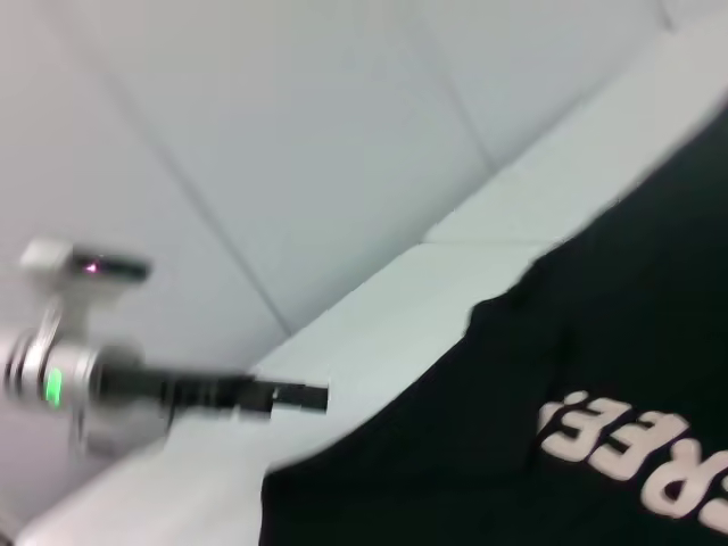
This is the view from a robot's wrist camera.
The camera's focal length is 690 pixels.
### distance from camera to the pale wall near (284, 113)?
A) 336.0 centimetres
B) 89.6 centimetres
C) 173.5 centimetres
B)

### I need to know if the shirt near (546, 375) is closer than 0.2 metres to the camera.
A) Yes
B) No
B)

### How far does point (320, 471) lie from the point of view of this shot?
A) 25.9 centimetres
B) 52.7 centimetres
B)

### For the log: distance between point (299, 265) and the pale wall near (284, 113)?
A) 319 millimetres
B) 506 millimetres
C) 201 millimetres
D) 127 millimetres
C)

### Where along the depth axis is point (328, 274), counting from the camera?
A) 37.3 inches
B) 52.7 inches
A)

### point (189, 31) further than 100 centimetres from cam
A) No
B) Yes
A)

